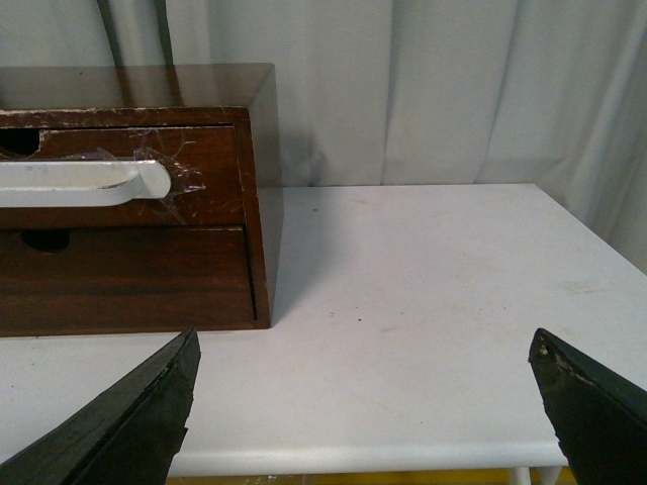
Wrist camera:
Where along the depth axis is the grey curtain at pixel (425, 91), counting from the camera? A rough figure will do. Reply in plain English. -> Roughly 59 cm.
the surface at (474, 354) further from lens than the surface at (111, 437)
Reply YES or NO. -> YES
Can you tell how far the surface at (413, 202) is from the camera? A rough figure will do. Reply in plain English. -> That's 64 cm.
